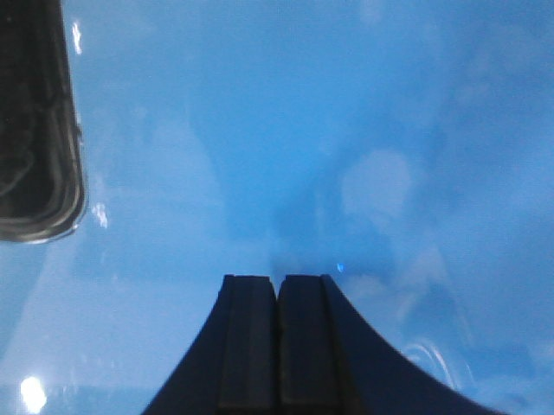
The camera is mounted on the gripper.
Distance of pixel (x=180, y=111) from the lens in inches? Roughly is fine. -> 5 in
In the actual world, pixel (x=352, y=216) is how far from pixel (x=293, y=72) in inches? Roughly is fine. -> 2 in
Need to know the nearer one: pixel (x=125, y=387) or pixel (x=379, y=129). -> pixel (x=379, y=129)
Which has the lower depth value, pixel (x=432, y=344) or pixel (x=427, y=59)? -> pixel (x=427, y=59)
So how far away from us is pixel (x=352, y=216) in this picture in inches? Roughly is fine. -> 6 in
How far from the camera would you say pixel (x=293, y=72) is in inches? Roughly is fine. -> 5 in
